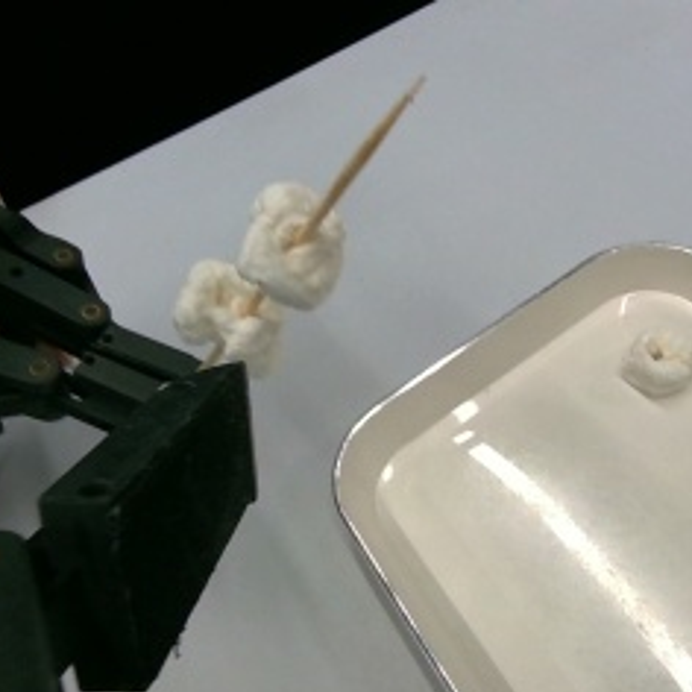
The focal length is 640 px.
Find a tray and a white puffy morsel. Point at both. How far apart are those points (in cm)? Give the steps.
Tray: pixel (590, 579), depth ≈ 17.3 cm
White puffy morsel: pixel (658, 359), depth ≈ 20.7 cm
Gap across the image ≈ 6.6 cm
Depth gap = 20.7 - 17.3 = 3.4 cm
Distance = √(gap across the image² + depth gap²) = √(6.6² + 3.4²) = 7.4 cm
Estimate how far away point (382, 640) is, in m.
0.18
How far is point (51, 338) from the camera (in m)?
0.18
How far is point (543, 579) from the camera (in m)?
0.18
